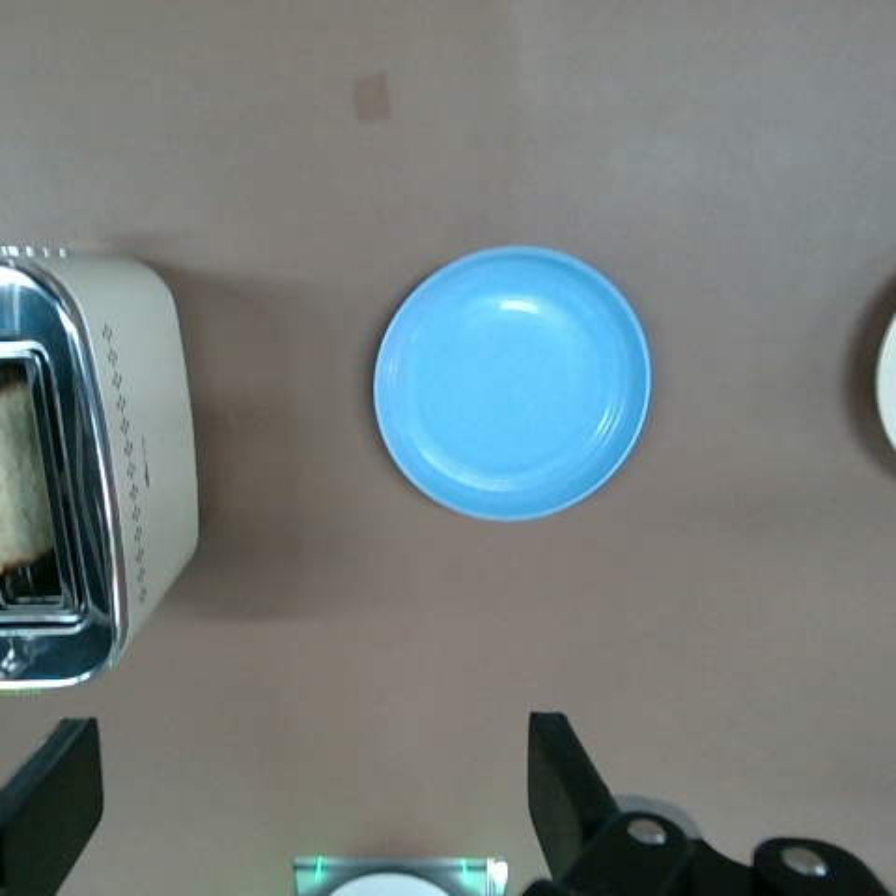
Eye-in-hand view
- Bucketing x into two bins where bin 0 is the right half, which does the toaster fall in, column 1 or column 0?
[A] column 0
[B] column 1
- [B] column 1
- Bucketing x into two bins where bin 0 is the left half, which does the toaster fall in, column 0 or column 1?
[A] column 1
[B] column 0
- [B] column 0
